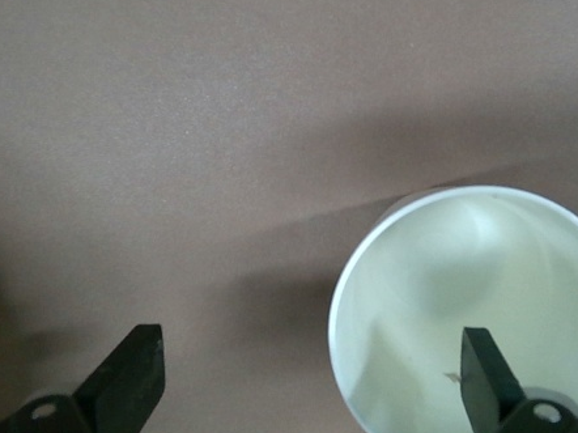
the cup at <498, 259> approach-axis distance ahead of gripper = 0.041 m
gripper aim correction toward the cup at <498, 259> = Right: 0.072 m, then up: 0.020 m
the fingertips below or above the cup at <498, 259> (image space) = Below
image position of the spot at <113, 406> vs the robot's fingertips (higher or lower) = Lower
